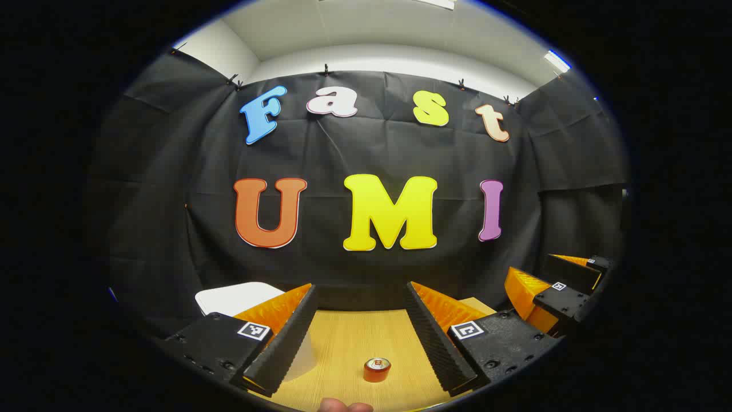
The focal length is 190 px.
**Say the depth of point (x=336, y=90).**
About 681 mm.

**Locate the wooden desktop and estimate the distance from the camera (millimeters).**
(x=343, y=344), 436 mm

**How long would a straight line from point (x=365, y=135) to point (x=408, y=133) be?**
Around 179 mm, point to point.

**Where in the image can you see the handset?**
I don't see the handset anywhere in the frame.

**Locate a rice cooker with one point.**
I can't find the rice cooker in this picture.

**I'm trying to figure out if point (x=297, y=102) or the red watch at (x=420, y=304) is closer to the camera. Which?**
I can't spot any red watch.

